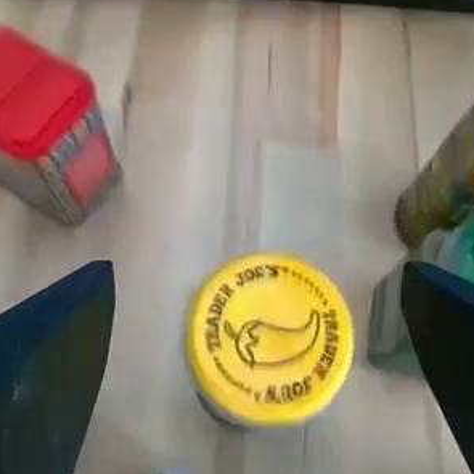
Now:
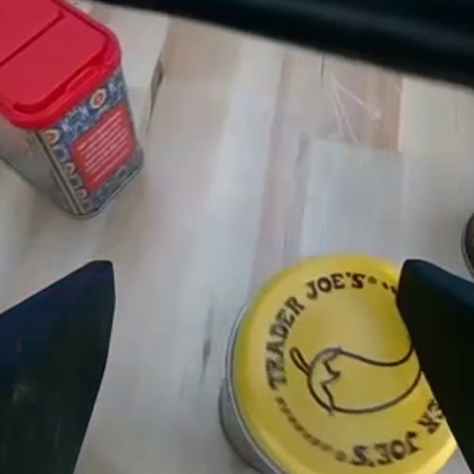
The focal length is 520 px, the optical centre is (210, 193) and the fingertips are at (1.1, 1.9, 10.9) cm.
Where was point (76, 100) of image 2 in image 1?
[61, 131]
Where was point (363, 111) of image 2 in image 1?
[307, 114]
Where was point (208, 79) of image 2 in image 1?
[171, 96]
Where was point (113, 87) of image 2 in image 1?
[91, 116]
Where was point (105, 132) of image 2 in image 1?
[87, 154]
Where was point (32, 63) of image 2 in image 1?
[23, 105]
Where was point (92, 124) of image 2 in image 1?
[76, 149]
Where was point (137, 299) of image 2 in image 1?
[126, 293]
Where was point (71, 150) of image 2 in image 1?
[61, 172]
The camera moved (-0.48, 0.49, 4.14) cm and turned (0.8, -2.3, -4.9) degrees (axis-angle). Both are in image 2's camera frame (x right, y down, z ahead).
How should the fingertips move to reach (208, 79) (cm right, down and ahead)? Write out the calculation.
Same point in image 1: (171, 96)
Lens distortion: small
Without the rotation = (171, 96) rotated by (-0.8, 2.3, 4.9) degrees = (200, 102)
Shift in y = 102 - 79 = 23 px
Pixels from centre = 102 - 193 = -91 px
Depth = (focal length × move down - pixels from centre × move ahead) / shift = (520 × 0.49 - (-91) × 4.14) / 23 = (254.8 - (-376.74)) / 23 = 631.54 / 23 = 27.5 cm
Right of the camera = (x - centre x) × depth / focal length = (208 - 210) × 27.5 / 520 = -0.1 cm
Down from the camera = (y - centre y) × depth / focal length = (79 - 193) × 27.5 / 520 = -6.0 cm
Offset = (right, down, depth) - fingertips = (-0.1, -6.0, 27.5) - (1.1, 1.9, 10.9) = (-1.2, -7.9, 16.6) cm
Between the fingers? no
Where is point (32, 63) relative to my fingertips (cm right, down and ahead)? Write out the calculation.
Same point in image 1: (23, 105)
Lens distortion: small
Without the rotation = (23, 105) rotated by (-0.8, 2.3, 4.9) degrees = (54, 99)
Shift in y = 99 - 63 = 36 px
Pixels from centre = 99 - 193 = -94 px
Depth = (focal length × move down - pixels from centre × move ahead) / shift = (520 × 0.49 - (-94) × 4.14) / 36 = (254.8 - (-389.16)) / 36 = 643.96 / 36 = 17.9 cm
Right of the camera = (x - centre x) × depth / focal length = (32 - 210) × 17.9 / 520 = -6.1 cm
Down from the camera = (y - centre y) × depth / focal length = (63 - 193) × 17.9 / 520 = -4.5 cm
Offset = (right, down, depth) - fingertips = (-6.1, -4.5, 17.9) - (1.1, 1.9, 10.9) = (-7.2, -6.4, 7.0) cm
Between the fingers? no
